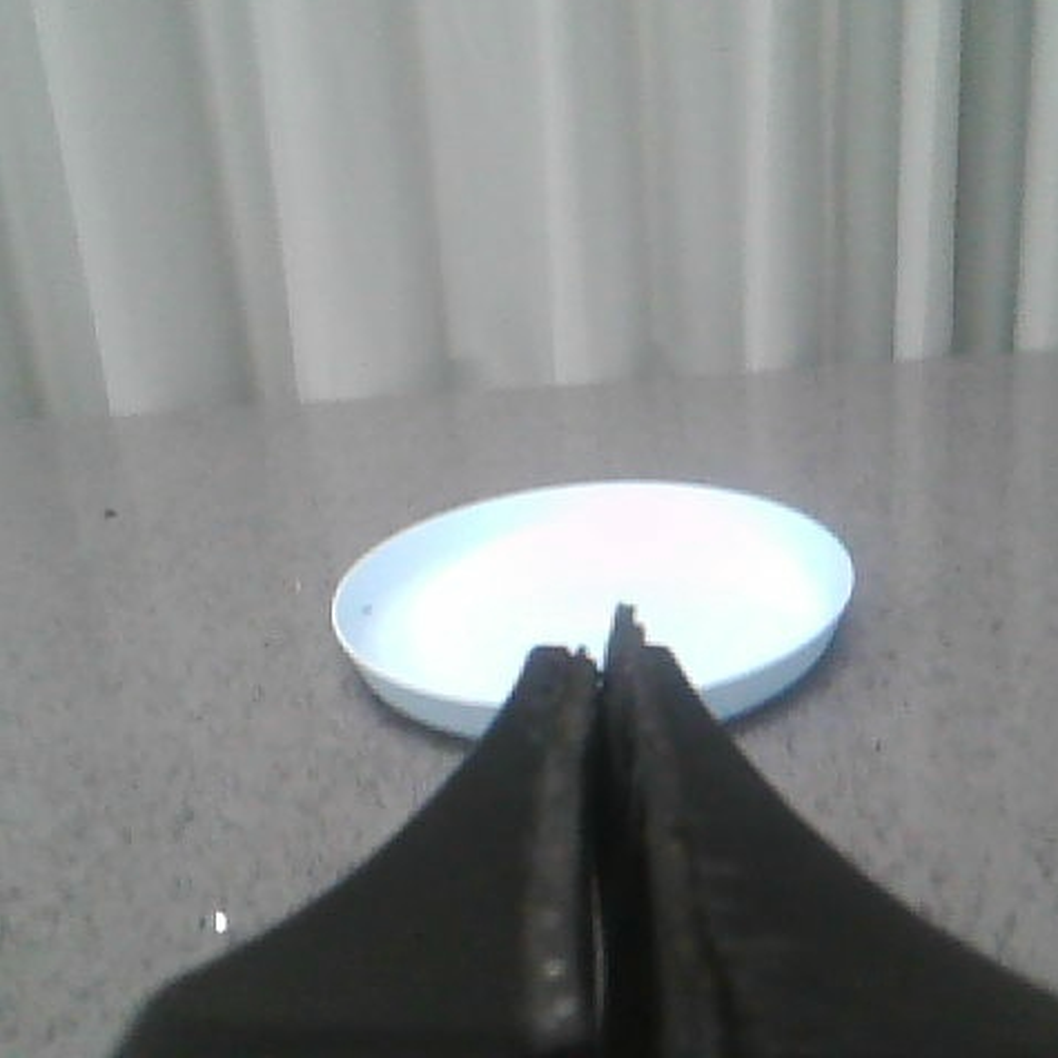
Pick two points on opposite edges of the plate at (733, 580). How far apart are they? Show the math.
Real size ≈ 17.6 cm
Edges: (332, 621), (852, 588)
Size in the image = √((852 - 332)² + (621 - 588)²) = 521 px
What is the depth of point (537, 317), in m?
0.746
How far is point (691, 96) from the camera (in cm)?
70.7
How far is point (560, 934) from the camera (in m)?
0.067
